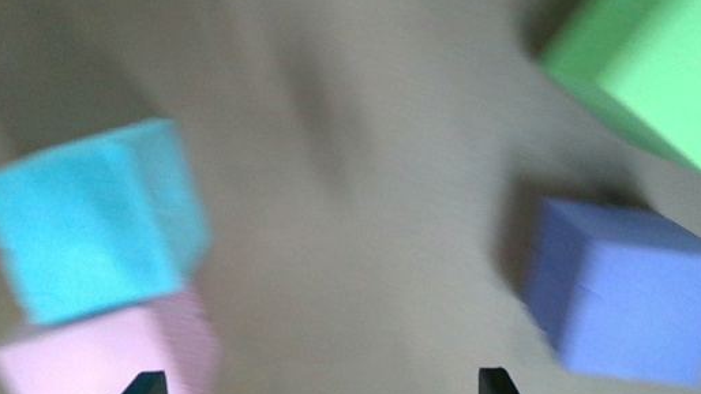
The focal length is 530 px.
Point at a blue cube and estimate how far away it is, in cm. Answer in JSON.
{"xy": [93, 220], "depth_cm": 19.2}
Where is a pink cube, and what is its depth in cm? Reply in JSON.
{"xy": [63, 372], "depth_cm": 21.0}
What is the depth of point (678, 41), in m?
0.183
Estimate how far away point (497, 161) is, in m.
0.255
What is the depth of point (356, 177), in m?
0.256
